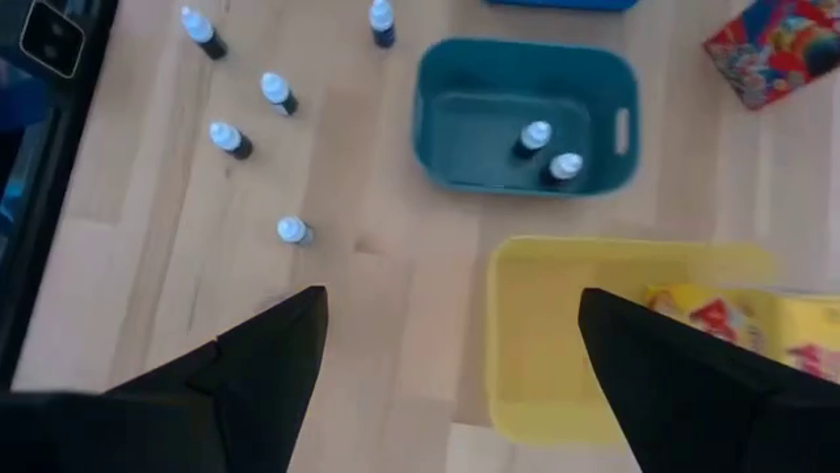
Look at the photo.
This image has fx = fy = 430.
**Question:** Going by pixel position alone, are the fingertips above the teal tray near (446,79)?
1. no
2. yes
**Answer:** 1.

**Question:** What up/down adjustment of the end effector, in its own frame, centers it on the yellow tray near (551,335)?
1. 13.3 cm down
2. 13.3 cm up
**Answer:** 1.

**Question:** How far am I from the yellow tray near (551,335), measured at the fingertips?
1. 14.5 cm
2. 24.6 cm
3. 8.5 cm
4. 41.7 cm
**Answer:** 2.

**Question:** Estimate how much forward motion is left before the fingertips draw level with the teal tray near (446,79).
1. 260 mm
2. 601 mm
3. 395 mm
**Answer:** 1.

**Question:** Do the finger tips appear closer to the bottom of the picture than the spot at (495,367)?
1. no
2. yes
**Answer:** 1.

